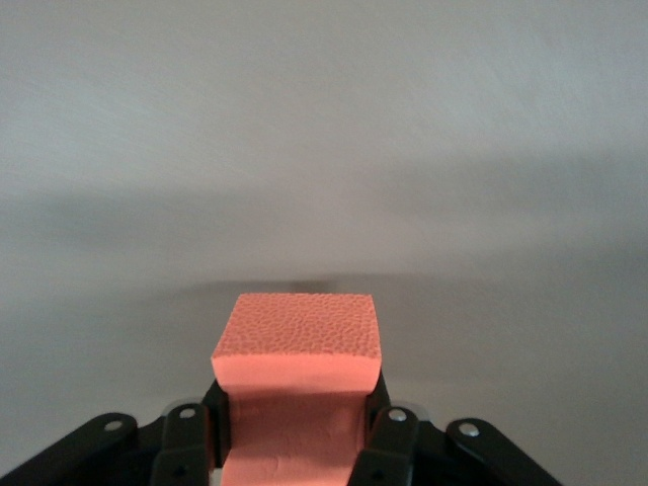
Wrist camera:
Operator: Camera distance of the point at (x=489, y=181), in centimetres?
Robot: 21.0
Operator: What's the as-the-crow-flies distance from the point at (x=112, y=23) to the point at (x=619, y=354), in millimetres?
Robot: 333
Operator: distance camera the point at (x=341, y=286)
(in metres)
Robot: 0.223
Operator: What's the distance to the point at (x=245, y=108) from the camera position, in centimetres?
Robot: 20.3
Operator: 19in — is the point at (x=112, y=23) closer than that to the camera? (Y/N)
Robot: Y
